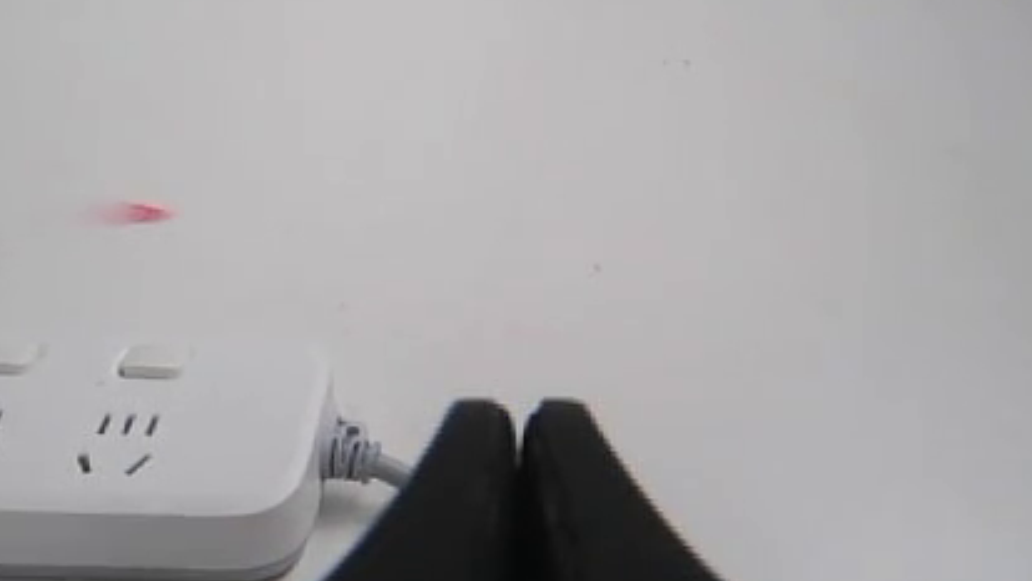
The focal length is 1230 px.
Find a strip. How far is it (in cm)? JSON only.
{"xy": [6, 447], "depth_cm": 31.9}
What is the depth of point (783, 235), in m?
0.461
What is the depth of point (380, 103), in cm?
53.6
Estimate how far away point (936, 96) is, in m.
0.548
